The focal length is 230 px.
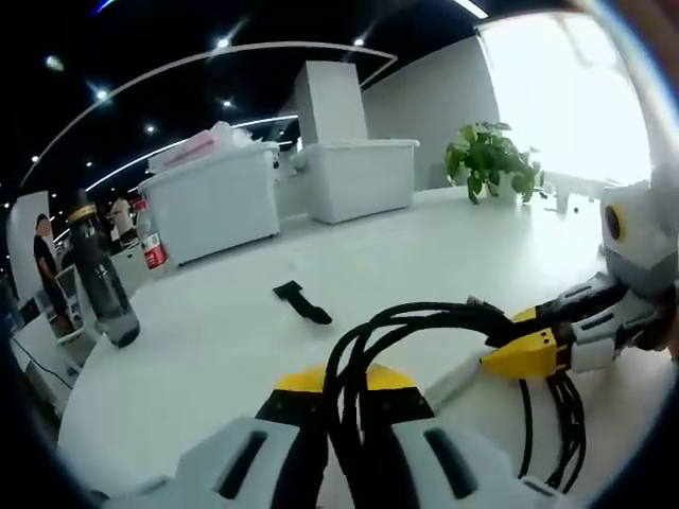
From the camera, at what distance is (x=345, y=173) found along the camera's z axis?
610 mm

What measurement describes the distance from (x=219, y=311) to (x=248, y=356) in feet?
0.42

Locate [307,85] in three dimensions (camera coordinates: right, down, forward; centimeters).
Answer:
(-52.7, -230.3, 228.8)

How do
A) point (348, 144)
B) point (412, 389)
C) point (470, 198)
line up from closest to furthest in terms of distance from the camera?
point (412, 389) < point (348, 144) < point (470, 198)

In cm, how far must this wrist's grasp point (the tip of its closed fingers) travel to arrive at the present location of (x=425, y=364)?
8.1

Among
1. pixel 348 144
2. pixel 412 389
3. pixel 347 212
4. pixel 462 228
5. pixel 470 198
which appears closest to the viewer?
pixel 412 389

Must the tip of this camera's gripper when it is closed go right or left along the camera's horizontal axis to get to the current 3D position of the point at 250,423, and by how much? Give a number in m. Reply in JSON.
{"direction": "left", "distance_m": 0.027}

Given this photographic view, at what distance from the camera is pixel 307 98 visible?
239.3cm

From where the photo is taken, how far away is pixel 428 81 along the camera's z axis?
225.9 cm

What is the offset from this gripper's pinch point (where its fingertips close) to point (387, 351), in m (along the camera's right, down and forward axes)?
(0.038, 0.029, 0.054)

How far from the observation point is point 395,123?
3.21m

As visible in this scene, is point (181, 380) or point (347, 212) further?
point (347, 212)

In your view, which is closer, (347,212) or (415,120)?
(347,212)

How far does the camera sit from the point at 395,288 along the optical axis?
275 mm

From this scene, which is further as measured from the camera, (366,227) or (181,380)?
(366,227)

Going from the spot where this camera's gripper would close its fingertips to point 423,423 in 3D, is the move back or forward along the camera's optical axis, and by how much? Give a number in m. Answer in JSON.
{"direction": "back", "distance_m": 0.073}

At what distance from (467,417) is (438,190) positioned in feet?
4.11

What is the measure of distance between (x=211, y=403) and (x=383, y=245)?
379 millimetres

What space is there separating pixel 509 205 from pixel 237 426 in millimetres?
909

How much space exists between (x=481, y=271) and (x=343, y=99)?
3101 millimetres

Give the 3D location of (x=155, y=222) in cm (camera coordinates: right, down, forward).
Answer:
(-53.7, -10.2, 45.0)

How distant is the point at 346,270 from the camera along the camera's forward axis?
1.147 feet

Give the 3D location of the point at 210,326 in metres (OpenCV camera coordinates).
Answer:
(-0.180, 0.089, 0.247)

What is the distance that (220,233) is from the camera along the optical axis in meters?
0.56

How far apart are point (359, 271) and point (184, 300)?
321 millimetres

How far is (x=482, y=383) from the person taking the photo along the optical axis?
0.12 meters

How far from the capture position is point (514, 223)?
0.46 meters
